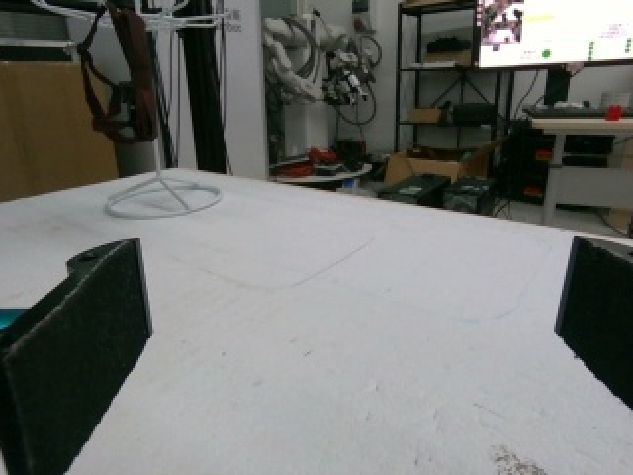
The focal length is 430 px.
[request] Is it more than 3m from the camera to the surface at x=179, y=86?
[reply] No.
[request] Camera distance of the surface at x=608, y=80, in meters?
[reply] 2.483m.
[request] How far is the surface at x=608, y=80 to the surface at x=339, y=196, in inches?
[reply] 106.2in.
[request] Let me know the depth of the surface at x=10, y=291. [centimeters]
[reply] 30.2cm.
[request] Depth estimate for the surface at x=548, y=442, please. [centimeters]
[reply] 16.8cm.
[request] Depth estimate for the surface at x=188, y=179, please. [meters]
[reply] 0.649m.
